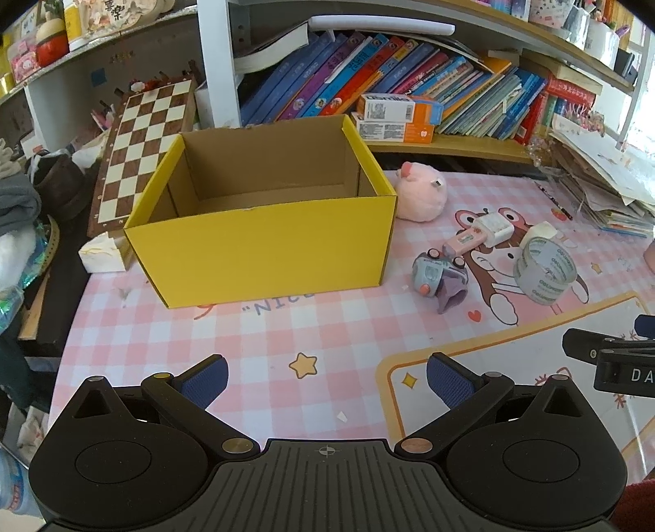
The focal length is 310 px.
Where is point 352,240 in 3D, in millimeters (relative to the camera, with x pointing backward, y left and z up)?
(-272, -21, 38)

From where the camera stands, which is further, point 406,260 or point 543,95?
point 543,95

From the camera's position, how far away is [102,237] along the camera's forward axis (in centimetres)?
31.5

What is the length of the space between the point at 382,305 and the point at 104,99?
80.7 cm

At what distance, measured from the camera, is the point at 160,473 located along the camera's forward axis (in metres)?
0.046

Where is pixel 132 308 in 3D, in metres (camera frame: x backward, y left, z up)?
(-0.303, 0.229, -0.031)

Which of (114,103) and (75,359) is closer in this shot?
(75,359)

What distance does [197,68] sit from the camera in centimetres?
48.1

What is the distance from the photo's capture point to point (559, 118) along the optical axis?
0.485 meters

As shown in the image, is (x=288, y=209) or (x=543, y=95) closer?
(x=288, y=209)

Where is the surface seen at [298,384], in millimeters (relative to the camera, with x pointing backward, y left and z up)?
(-259, 26, -90)

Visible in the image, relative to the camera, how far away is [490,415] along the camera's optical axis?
0.072 m

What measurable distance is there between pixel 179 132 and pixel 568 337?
476 millimetres

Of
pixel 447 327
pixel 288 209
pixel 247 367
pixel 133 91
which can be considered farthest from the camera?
pixel 133 91

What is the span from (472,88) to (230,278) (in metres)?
0.558

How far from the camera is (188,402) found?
7.7 cm

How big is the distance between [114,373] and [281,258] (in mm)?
216

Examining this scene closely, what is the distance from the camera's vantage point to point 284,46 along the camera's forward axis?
0.352 m

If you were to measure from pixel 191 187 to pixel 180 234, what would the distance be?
21.2cm

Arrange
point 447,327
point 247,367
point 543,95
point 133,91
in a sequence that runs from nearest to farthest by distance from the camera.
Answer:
point 247,367
point 447,327
point 133,91
point 543,95

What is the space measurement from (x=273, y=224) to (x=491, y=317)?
0.249m

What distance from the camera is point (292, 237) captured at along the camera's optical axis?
258 mm

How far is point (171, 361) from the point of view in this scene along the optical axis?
0.266m
